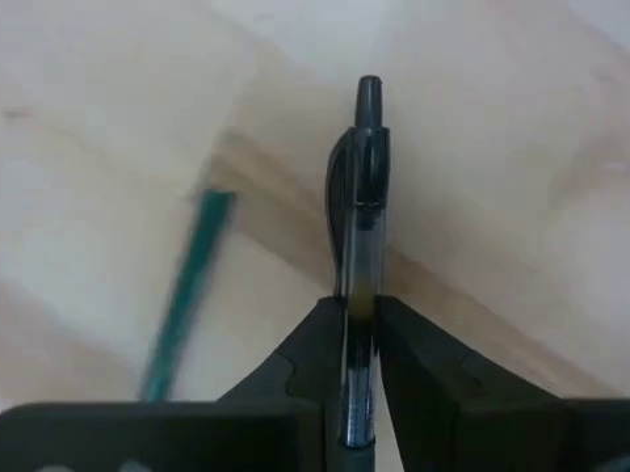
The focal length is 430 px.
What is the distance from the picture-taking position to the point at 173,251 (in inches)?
4.59

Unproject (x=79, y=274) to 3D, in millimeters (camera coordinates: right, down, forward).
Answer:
(-67, 11, 121)

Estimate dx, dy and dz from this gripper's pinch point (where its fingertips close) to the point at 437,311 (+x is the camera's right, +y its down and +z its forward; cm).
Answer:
(2.2, 0.1, 0.4)

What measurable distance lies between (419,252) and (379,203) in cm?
2.3

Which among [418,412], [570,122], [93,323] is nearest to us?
[418,412]

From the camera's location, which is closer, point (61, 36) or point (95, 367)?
point (61, 36)

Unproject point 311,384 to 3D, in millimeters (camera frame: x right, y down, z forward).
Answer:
(0, 22, 63)

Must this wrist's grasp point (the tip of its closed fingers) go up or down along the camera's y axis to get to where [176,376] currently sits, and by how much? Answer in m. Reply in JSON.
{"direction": "down", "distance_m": 0.022}

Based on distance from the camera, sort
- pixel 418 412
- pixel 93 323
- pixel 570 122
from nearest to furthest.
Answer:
pixel 418 412, pixel 570 122, pixel 93 323

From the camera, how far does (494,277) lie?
0.11m

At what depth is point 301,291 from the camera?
0.380 ft

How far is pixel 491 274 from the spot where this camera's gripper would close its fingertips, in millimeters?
36

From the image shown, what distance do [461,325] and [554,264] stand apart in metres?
0.03

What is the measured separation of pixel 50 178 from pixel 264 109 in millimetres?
62

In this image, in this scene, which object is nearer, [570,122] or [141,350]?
[570,122]

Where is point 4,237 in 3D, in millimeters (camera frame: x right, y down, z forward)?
(-88, 1, 121)

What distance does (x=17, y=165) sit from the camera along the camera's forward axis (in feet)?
0.38

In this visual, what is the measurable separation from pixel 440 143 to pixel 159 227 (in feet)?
0.25

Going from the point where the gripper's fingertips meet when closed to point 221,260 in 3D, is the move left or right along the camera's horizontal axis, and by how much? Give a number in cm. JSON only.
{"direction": "left", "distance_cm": 3.7}

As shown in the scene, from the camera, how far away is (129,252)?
118 millimetres

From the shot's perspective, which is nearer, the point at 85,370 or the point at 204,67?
the point at 204,67

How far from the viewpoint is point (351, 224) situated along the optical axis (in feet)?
0.32

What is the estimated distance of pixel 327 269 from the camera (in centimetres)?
11.4

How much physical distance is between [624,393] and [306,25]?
12.7 cm

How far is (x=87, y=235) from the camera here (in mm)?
118

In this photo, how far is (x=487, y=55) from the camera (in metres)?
0.10

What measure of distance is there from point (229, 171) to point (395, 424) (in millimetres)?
72
